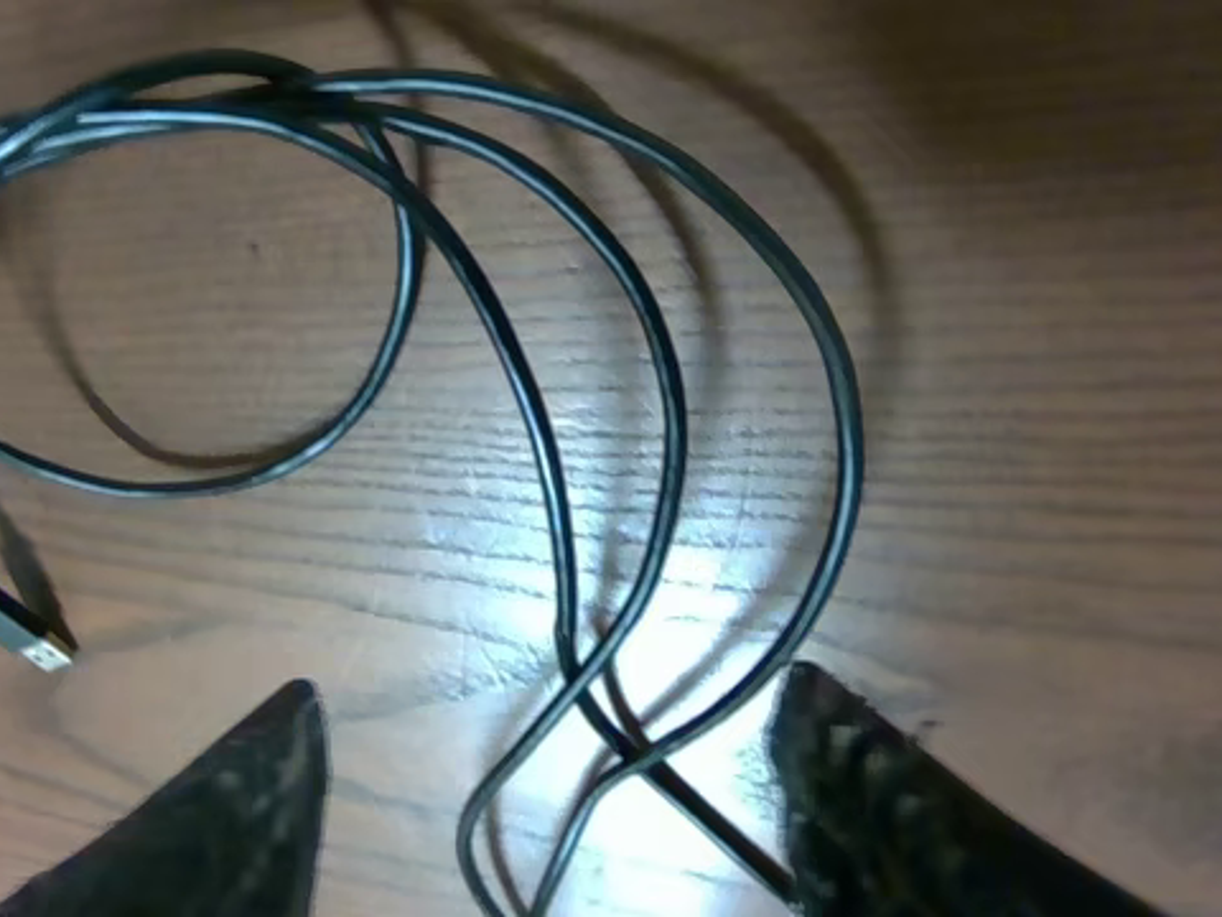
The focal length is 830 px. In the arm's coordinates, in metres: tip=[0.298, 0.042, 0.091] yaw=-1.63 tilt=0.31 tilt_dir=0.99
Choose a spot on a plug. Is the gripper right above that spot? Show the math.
Plug: at (6, 625)
Where the gripper would land: (649, 491)
Offset right in the image ≈ -0.197 m
Offset up in the image ≈ -0.061 m
Image right, in the arm's axes = (cos(yaw), sin(yaw)) = (cos(-1.63), sin(-1.63)) = (-0.059, -0.998)
Image up, in the arm's axes = (-sin(yaw), cos(yaw)) = (0.998, -0.059)
Move = offset right · image right + offset up · image up = -0.197 · (-0.059, -0.998) + (-0.061) · (0.998, -0.059) = (-0.049, 0.200) m
New position = tip + move = (0.298, 0.042) + (-0.049, 0.200) = (0.249, 0.242) m
Length of the move = √((-0.049)² + 0.200²) = 0.206 m
Lined up (within 0.02 m)? 0.206 ≥ 0.02, so no
